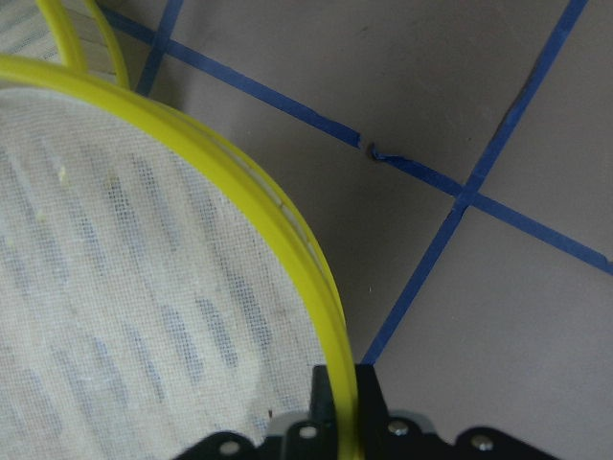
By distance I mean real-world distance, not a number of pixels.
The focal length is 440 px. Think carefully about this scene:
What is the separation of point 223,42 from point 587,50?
236mm

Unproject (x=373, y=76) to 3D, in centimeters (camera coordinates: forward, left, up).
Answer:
(29.5, -4.1, 10.1)

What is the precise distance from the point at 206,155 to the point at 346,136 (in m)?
0.19

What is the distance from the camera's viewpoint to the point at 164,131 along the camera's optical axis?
128mm

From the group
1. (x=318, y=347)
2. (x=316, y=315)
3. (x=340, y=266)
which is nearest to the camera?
(x=316, y=315)

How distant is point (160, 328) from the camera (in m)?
0.16

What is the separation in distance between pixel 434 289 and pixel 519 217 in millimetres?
78

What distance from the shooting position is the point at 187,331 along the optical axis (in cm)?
15.7

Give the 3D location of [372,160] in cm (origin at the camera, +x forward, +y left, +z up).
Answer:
(30.8, -4.2, 4.6)

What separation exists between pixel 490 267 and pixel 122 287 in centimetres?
25.2

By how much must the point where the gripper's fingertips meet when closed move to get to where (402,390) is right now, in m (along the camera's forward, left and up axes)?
(0.184, -0.059, -0.067)

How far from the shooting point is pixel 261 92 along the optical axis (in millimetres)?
305

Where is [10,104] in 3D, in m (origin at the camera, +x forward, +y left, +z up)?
(0.134, 0.092, 0.037)

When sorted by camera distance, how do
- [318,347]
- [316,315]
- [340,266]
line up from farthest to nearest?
[340,266]
[318,347]
[316,315]

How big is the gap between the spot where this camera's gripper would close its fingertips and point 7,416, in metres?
0.13

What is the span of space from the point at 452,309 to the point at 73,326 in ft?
0.83

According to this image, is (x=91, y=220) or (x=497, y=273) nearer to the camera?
(x=91, y=220)

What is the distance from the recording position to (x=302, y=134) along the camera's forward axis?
0.31 meters

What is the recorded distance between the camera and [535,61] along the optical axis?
0.929 feet

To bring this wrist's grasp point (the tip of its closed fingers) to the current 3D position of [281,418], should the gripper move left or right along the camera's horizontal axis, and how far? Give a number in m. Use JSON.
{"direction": "left", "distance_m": 0.020}

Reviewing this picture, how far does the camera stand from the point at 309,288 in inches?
5.25

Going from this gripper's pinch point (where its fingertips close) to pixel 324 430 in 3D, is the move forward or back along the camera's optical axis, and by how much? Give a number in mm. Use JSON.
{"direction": "back", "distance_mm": 47}

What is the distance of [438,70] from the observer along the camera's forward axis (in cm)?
29.1

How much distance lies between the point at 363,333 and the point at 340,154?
13.5 centimetres

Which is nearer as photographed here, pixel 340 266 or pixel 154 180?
pixel 154 180

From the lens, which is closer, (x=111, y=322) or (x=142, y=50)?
(x=111, y=322)

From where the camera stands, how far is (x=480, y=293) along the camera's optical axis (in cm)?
32.0
